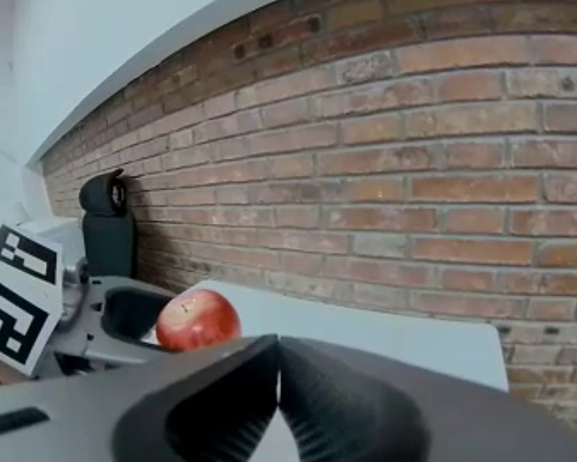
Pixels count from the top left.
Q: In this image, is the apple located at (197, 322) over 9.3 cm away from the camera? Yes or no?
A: yes
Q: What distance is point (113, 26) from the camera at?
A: The z-distance from the camera to point (113, 26) is 51.3 cm.
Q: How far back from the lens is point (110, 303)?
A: Point (110, 303) has a depth from the camera of 22.1 cm.
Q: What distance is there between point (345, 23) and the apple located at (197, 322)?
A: Going straight from point (345, 23) to the apple located at (197, 322) covers 54.2 cm.
